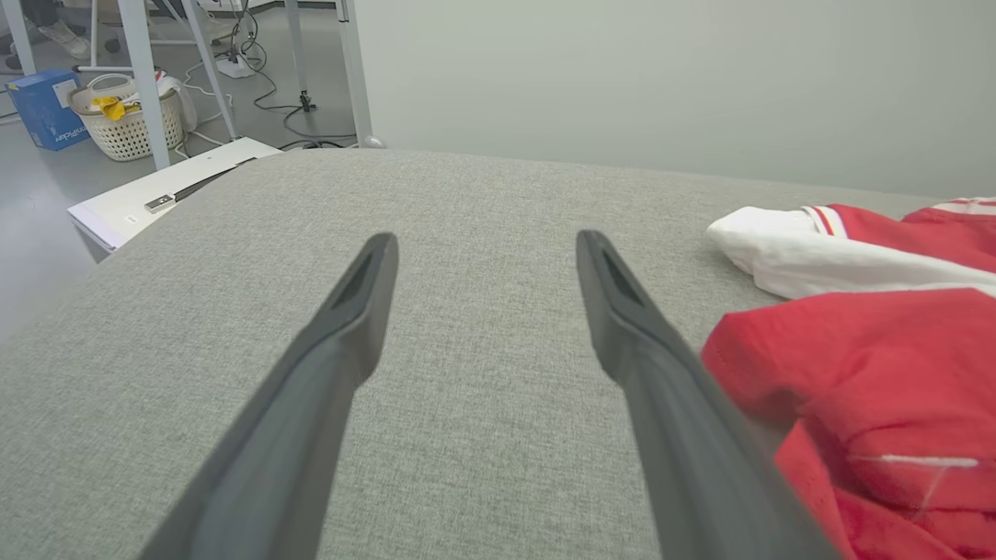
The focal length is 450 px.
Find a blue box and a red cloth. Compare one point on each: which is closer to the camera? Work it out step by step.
Blue box: at (39, 93), depth ~ 108.2 cm
Red cloth: at (909, 375), depth ~ 13.9 cm
Comparison: 13.9 < 108.2
Answer: red cloth
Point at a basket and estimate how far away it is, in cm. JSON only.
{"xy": [120, 136], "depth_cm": 104.9}
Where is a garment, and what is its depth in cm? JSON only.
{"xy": [786, 242], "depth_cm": 22.8}
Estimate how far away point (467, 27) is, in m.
0.552
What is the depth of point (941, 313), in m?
0.153
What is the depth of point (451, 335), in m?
0.221
